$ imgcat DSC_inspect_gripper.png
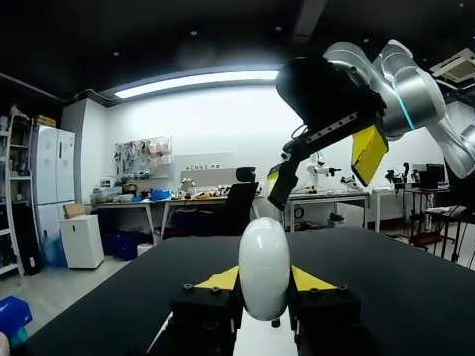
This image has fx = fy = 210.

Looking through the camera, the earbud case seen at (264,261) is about 8 centimetres away.
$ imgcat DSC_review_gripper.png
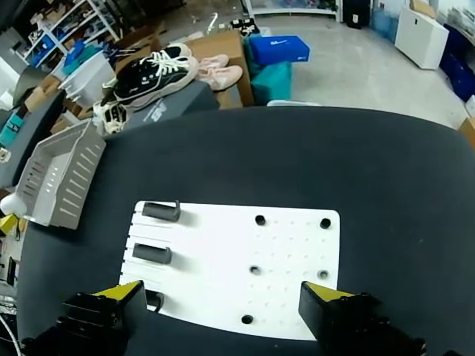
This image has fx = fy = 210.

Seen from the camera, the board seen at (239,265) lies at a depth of 24 centimetres.
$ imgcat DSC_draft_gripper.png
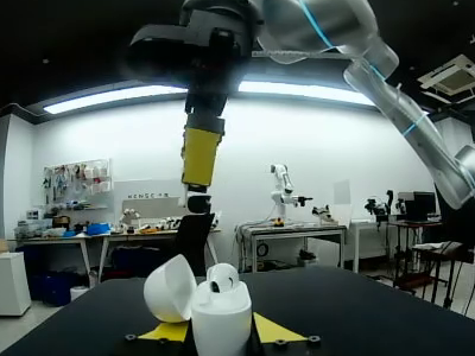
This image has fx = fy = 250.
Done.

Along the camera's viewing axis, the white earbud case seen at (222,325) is 8 centimetres out.
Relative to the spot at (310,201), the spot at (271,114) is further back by 61 centimetres.
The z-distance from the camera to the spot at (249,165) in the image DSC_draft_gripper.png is 322 centimetres.
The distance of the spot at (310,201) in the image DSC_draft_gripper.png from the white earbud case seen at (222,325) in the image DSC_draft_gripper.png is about 286 centimetres.
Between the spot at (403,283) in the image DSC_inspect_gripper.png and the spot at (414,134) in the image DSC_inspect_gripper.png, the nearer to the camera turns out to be the spot at (403,283) in the image DSC_inspect_gripper.png.
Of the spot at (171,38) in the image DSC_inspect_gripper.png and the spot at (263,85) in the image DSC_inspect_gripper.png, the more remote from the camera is the spot at (263,85) in the image DSC_inspect_gripper.png.
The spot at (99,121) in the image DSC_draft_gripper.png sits 313 centimetres from the camera.
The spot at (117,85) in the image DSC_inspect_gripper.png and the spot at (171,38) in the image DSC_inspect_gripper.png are 117 centimetres apart.
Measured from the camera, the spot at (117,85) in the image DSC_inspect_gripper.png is 290 centimetres away.
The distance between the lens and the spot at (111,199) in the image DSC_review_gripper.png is 34 centimetres.
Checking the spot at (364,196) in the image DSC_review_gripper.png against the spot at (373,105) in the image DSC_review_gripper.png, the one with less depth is the spot at (364,196) in the image DSC_review_gripper.png.
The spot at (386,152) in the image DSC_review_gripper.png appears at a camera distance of 27 centimetres.
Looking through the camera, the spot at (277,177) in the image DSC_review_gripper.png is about 29 centimetres away.
